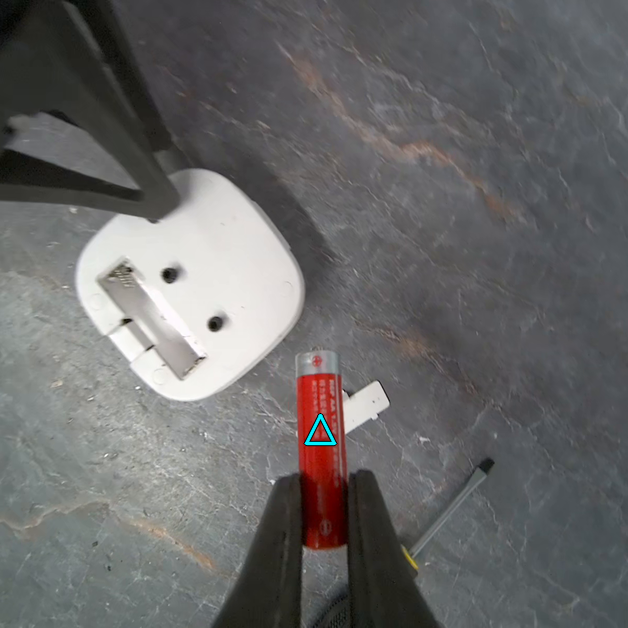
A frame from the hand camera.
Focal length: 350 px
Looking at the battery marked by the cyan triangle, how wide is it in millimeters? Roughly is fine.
12
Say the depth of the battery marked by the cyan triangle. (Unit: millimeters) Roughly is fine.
91
